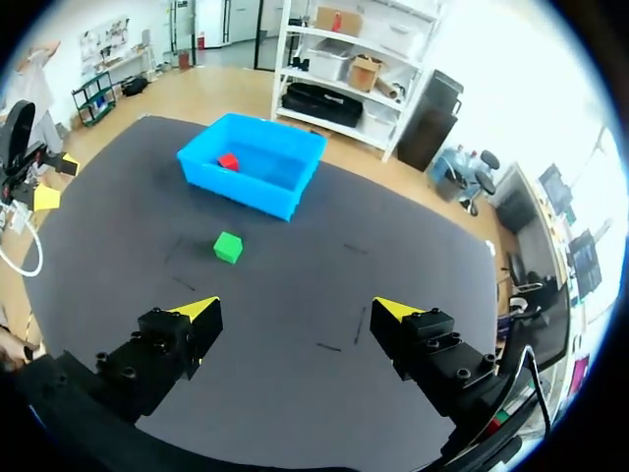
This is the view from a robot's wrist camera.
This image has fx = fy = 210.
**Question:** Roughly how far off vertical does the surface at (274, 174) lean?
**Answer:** Approximately 89 degrees

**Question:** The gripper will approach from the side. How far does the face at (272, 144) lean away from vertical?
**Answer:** Approximately 7 degrees

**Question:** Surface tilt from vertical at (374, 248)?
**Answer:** Approximately 90 degrees

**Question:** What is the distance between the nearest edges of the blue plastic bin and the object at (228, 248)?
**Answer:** Approximately 2.6 in

